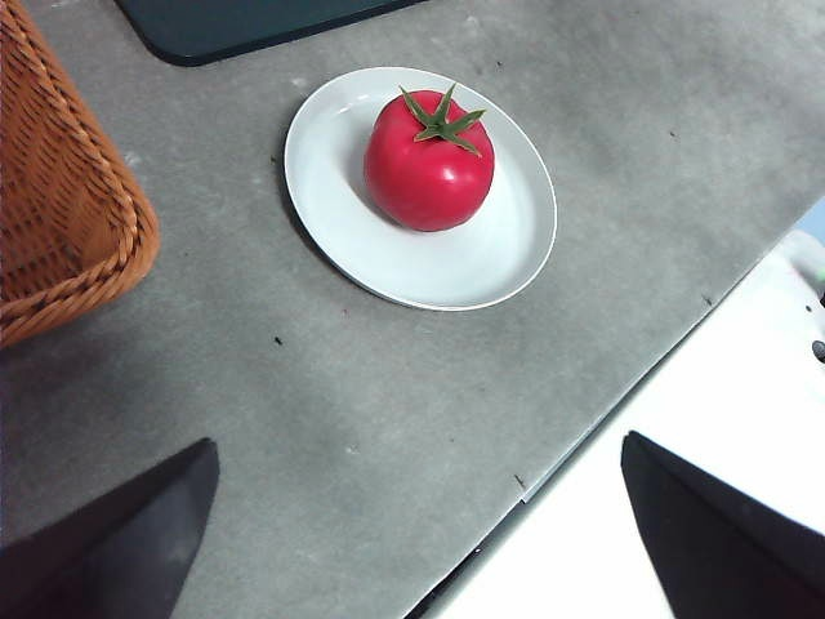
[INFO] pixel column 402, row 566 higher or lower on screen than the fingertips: lower
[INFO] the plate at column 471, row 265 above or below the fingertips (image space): above
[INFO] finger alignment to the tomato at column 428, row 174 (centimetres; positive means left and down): (+0, -3)
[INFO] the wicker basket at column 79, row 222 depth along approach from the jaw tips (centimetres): 18
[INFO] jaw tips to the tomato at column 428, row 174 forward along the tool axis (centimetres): 23
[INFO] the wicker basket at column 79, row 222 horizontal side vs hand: left
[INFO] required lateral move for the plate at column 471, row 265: right
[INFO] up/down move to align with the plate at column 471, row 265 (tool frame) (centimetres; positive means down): +4
